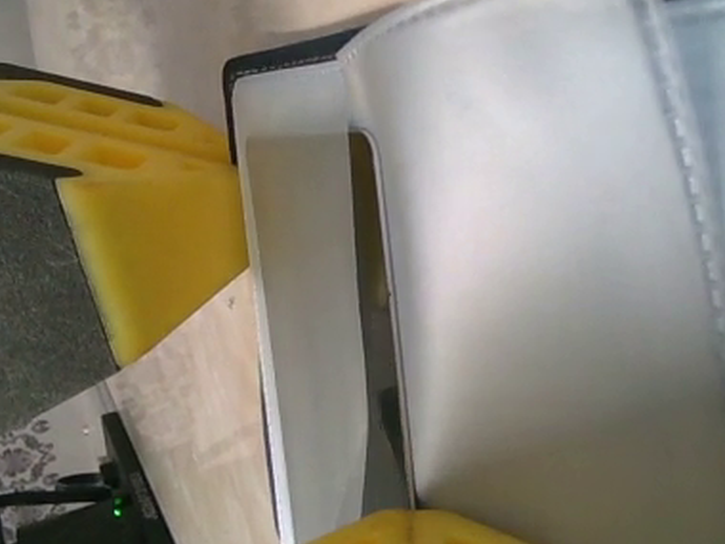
how far away is the spot at pixel (517, 115) from the camera in this shot
(A) 27.3 centimeters
(B) 52.8 centimeters
(C) 14.2 centimeters
(D) 7.3 centimeters
D
how far away is the spot at pixel (521, 193) from the camera in this shot
(A) 7.5 centimeters
(B) 16.1 centimeters
(C) 34.8 centimeters
(D) 3.5 centimeters
A
how far away is the spot at pixel (172, 132) from the camera in this shot
(A) 23.4 centimeters
(B) 15.4 centimeters
(C) 35.4 centimeters
B
how far away is the spot at pixel (542, 207) from the camera in this shot
(A) 4.0 centimeters
(B) 13.3 centimeters
(C) 7.3 centimeters
C
how far away is the spot at pixel (569, 535) from the camera in this shot
(A) 7.7 centimeters
(B) 31.9 centimeters
(C) 15.7 centimeters
A
